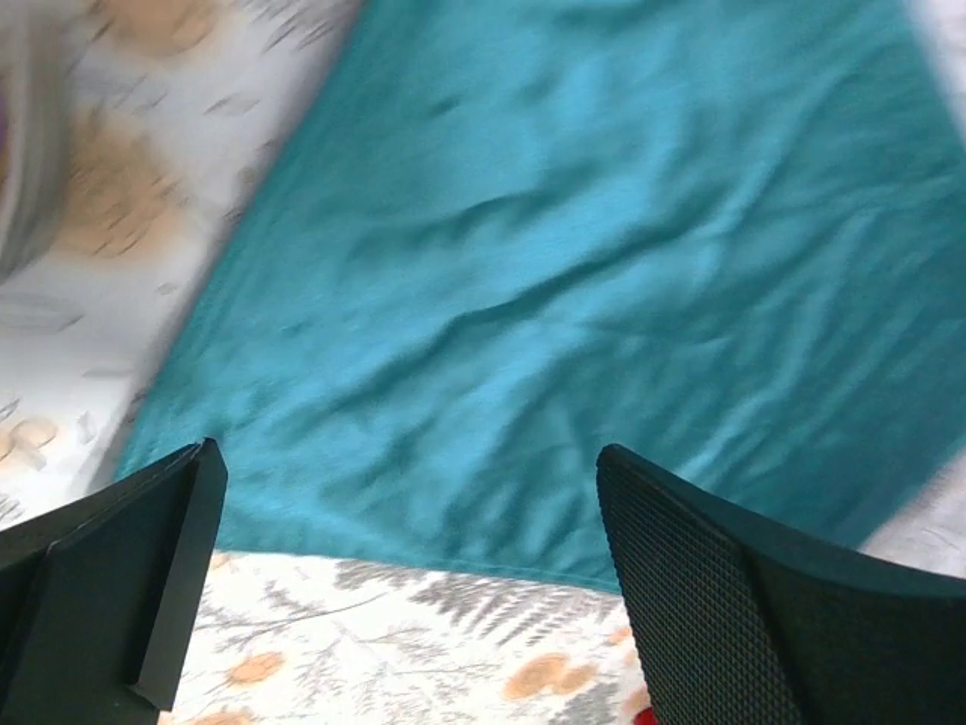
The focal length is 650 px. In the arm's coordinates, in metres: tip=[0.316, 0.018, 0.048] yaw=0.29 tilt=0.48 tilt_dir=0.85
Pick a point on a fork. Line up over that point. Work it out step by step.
Fork: at (36, 82)
Going straight down, the gripper lands at: (347, 358)
Offset right in the image ~ -0.055 m
Offset up in the image ~ 0.077 m
Image right, in the arm's axes = (cos(yaw), sin(yaw)) = (cos(0.29), sin(0.29)) = (0.958, 0.286)
Image up, in the arm's axes = (-sin(yaw), cos(yaw)) = (-0.286, 0.958)
Move = offset right * image right + offset up * image up = -0.055 * (0.958, 0.286) + 0.077 * (-0.286, 0.958) = (-0.075, 0.058) m
Target = tip + move = (0.316, 0.018) + (-0.075, 0.058) = (0.241, 0.076) m
Length of the move = sqrt((-0.075)**2 + 0.058**2) = 0.095 m
Lined up to begin with (within 0.02 m)? 0.095 >= 0.02, so no
